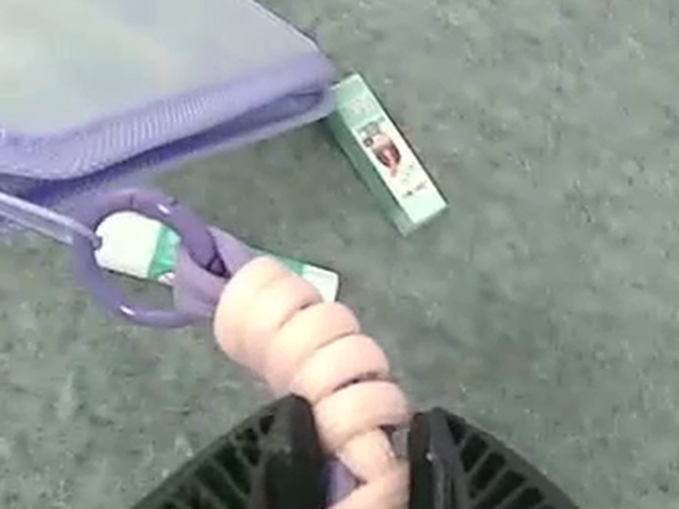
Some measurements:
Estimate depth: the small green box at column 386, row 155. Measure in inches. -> Approximately 13.0 in.
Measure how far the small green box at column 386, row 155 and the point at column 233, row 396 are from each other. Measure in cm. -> It's about 10.0 cm.
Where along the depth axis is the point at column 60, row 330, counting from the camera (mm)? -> 298 mm.
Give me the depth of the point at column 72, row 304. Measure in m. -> The depth is 0.301 m.
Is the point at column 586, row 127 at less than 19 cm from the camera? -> no
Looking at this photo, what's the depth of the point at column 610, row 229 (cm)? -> Estimated at 36.1 cm.
